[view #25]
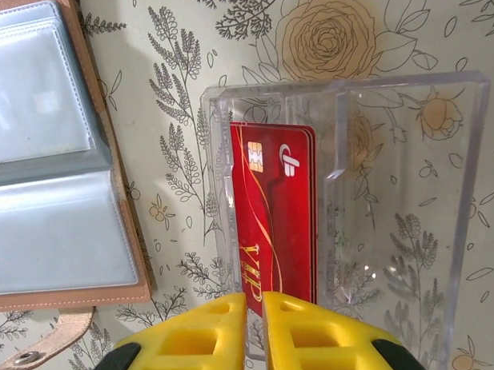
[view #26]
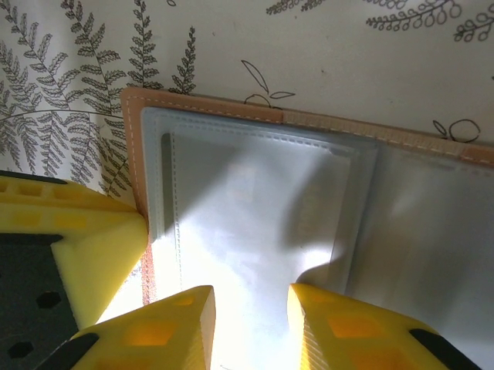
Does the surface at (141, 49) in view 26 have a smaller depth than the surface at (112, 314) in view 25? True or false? True.
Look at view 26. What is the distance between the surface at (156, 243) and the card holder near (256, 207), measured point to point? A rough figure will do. 5 centimeters.
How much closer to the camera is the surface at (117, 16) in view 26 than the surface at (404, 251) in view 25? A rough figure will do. 5 centimeters.
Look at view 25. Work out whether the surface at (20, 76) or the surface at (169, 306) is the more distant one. The surface at (169, 306).
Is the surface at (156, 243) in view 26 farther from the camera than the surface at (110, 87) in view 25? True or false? False.
